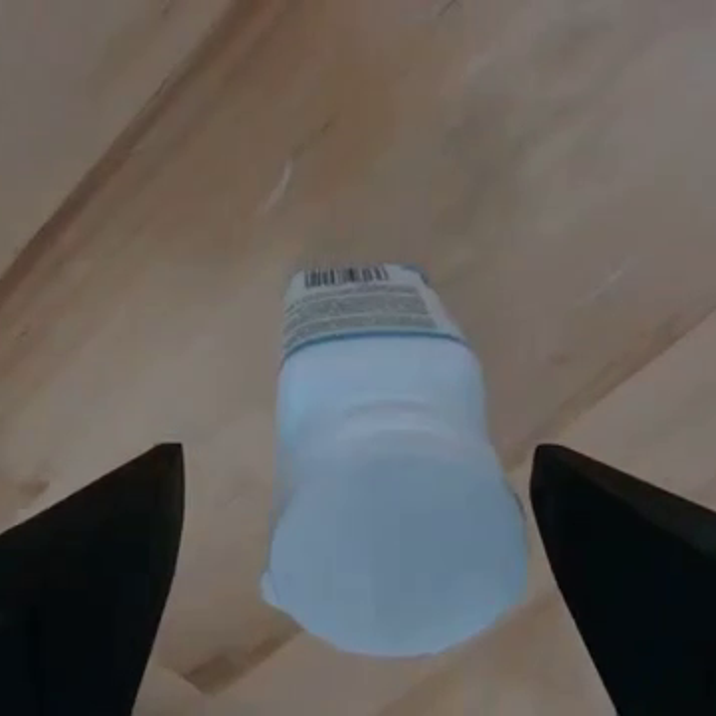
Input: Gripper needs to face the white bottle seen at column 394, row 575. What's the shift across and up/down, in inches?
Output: 0.1 in to the right, 0.3 in down
